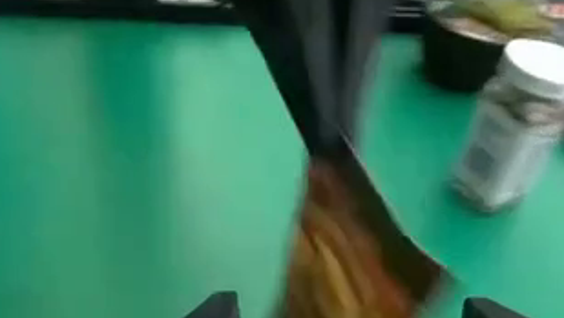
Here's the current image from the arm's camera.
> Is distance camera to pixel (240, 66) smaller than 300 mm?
No.
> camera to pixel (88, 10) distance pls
About 530 mm.
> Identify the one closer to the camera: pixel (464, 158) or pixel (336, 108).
Pixel (336, 108).
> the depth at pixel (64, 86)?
About 455 mm.
